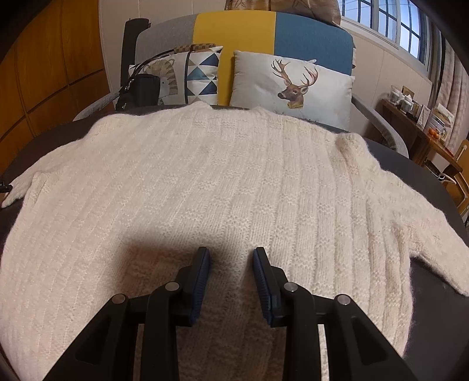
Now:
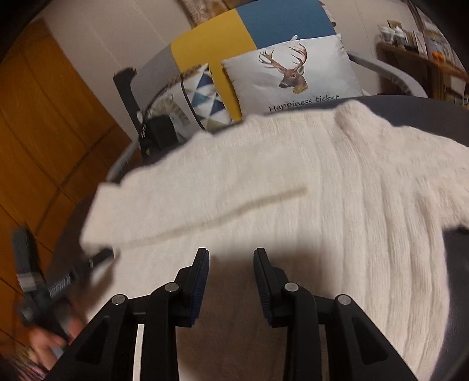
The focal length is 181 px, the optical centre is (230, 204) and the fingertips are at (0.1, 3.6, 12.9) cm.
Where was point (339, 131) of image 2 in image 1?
[338, 153]
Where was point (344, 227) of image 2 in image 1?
[335, 230]
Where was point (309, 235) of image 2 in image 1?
[306, 228]
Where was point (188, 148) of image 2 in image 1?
[186, 110]
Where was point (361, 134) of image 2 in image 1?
[357, 162]
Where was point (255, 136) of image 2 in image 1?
[261, 126]
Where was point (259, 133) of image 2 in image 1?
[265, 125]
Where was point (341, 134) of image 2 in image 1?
[339, 156]
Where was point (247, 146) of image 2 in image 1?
[252, 132]
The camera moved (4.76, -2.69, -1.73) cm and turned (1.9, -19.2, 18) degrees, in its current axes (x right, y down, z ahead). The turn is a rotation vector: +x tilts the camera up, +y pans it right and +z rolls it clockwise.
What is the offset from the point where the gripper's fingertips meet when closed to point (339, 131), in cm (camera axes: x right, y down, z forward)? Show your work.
Same point in image 1: (338, 153)
Lens distortion: large, but it mostly cancels out here
Corrected for the turn = (338, 153) rotated by (-1.9, 19.2, -18) degrees = (411, 94)
Shift in x = 411 - 339 = 72 px
Pixels from centre = 411 - 230 = 181 px
Depth = (focal length * move right - pixels from centre * move ahead) / shift = (181 * 4.76 - 181 * (-1.73)) / 72 = (861.56 - (-313.13)) / 72 = 1174.69 / 72 = 16.3 cm
Right of the camera: about 12.1 cm
Down from the camera: about -8.2 cm
From the fingertips = (right, down, depth) - fingertips = (12.1, -8.2, 16.3) - (0.1, 3.6, 12.9) = (12.0, -11.8, 3.4) cm
Between the fingers? no
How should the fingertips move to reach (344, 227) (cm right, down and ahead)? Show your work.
Same point in image 1: (335, 230)
Lens distortion: large, but it mostly cancels out here
Corrected for the turn = (335, 230) rotated by (-1.9, 19.2, -18) degrees = (446, 189)
Shift in x = 446 - 344 = 102 px
Pixels from centre = 446 - 230 = 216 px
Depth = (focal length * move right - pixels from centre * move ahead) / shift = (181 * 4.76 - 216 * (-1.73)) / 102 = (861.56 - (-373.68)) / 102 = 1235.24 / 102 = 12.1 cm
Right of the camera: about 8.9 cm
Down from the camera: about 1.8 cm
From the fingertips = (right, down, depth) - fingertips = (8.9, 1.8, 12.1) - (0.1, 3.6, 12.9) = (8.8, -1.8, -0.8) cm
Between the fingers? no
